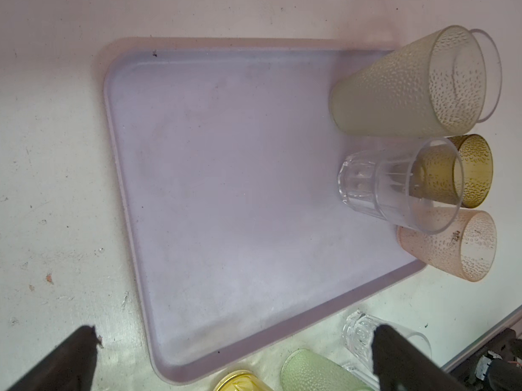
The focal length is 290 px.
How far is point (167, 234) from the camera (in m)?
0.247
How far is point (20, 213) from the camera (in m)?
0.204
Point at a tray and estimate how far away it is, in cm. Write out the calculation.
Pixel: (255, 254)
Edge pixels: (240, 48), (290, 334)
Span in pixels = √((290 - 240)² + (334 - 48)²) = 290 px
True span ≈ 27.4 cm
Depth = focal length · true span / span in pixels = 290 · 27.4 / 290 = 27.4 cm
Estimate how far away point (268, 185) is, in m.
0.287
